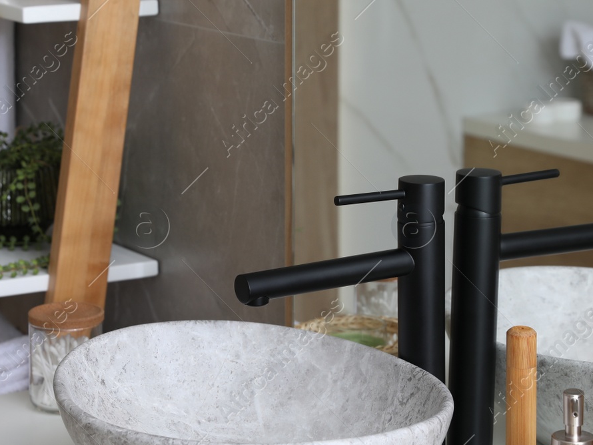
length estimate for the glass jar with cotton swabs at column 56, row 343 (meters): 0.11
